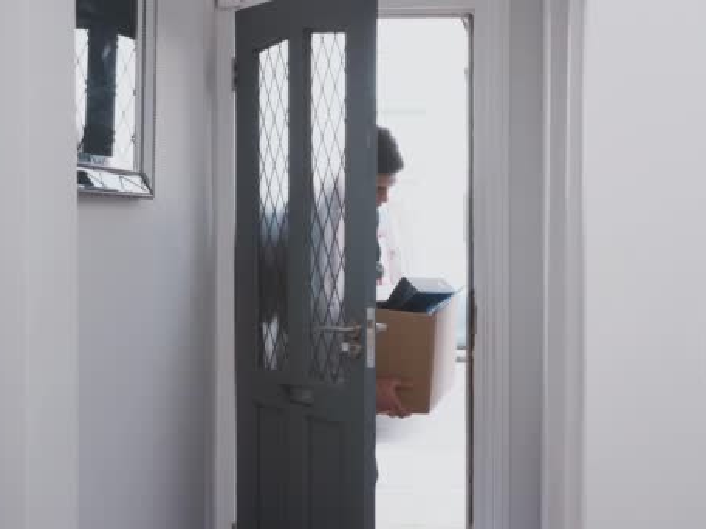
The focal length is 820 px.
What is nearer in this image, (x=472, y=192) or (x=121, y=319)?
(x=121, y=319)

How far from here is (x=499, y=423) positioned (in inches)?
101

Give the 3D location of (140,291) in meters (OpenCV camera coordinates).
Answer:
(-0.55, 0.07, 2.13)

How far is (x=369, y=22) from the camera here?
2.26m

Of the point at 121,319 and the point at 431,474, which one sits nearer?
the point at 121,319

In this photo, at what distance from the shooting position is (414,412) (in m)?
4.35

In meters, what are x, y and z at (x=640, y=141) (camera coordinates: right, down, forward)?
(0.48, -0.21, 1.36)

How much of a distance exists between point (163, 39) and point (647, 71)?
138cm

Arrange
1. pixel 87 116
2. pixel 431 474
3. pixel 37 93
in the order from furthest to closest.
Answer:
1. pixel 431 474
2. pixel 87 116
3. pixel 37 93

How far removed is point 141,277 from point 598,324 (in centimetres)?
123

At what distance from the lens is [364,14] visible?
226cm

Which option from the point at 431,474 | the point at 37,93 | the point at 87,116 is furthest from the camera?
the point at 431,474

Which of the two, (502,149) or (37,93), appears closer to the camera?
(37,93)

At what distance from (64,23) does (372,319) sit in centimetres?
130

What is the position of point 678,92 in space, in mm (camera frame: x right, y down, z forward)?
(540, -286, 1338)

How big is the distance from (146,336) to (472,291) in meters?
1.03

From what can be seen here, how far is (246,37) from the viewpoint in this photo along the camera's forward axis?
2551 mm

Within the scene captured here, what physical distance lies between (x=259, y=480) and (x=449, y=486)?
4.86 ft

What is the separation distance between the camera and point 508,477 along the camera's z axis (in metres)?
2.57

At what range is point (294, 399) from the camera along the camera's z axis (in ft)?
8.28

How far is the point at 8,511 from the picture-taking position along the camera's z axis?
4.05 ft

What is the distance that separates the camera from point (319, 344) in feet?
8.02

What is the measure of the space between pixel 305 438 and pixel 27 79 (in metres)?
1.53
